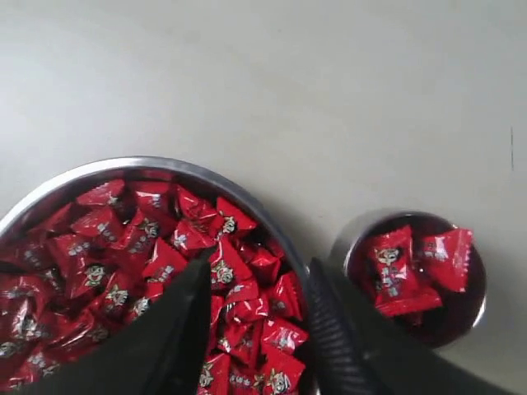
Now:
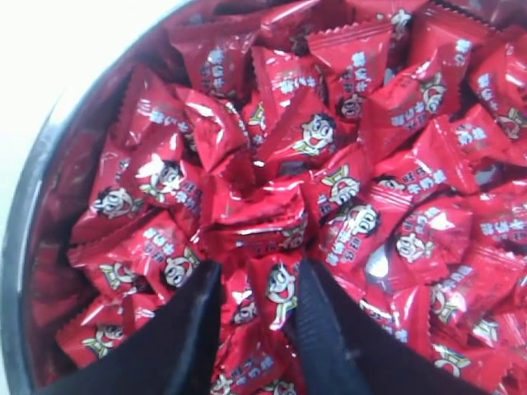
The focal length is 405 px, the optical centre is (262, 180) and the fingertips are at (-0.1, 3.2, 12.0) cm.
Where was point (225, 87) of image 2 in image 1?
[42, 265]
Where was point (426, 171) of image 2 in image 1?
[162, 269]
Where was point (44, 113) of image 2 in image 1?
out of view
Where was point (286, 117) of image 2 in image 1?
[75, 270]
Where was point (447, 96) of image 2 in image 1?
[161, 224]
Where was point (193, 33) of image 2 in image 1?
[9, 251]
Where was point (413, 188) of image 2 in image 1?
[161, 279]
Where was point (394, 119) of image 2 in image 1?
[131, 251]
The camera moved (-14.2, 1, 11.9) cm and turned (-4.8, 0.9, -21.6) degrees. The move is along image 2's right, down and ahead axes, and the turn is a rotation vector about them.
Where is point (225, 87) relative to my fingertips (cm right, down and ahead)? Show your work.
In image 1: (42, 265)
Lens distortion: small
Without the rotation = (42, 265) rotated by (4.8, -0.9, 21.6) degrees = (25, 144)
Shift in x = 25 - 225 = -200 px
Pixels from centre = 25 - 262 = -237 px
Depth = (focal length * move right - pixels from centre * move ahead) / shift = (405 * (-14.2) - (-237) * 11.9) / (-200) = (-5751 - (-2820.3)) / (-200) = -2930.7 / (-200) = 14.7 cm
Right of the camera = (x - centre x) * depth / focal length = (225 - 262) * 14.7 / 405 = -1.3 cm
Down from the camera = (y - centre y) * depth / focal length = (87 - 180) * 14.7 / 405 = -3.4 cm
Offset = (right, down, depth) - fingertips = (-1.3, -3.4, 14.7) - (-0.1, 3.2, 12.0) = (-1.2, -6.6, 2.7) cm
Between the fingers? no
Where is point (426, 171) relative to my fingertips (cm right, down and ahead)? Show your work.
In image 1: (162, 269)
Lens distortion: small
Without the rotation = (162, 269) rotated by (4.8, -0.9, 21.6) degrees = (137, 191)
Shift in x = 137 - 426 = -289 px
Pixels from centre = 137 - 262 = -125 px
Depth = (focal length * move right - pixels from centre * move ahead) / shift = (405 * (-14.2) - (-125) * 11.9) / (-289) = (-5751 - (-1487.5)) / (-289) = -4263.5 / (-289) = 14.8 cm
Right of the camera = (x - centre x) * depth / focal length = (426 - 262) * 14.8 / 405 = 6.0 cm
Down from the camera = (y - centre y) * depth / focal length = (171 - 180) * 14.8 / 405 = -0.3 cm
Offset = (right, down, depth) - fingertips = (6.0, -0.3, 14.8) - (-0.1, 3.2, 12.0) = (6.1, -3.5, 2.8) cm
Between the fingers? no
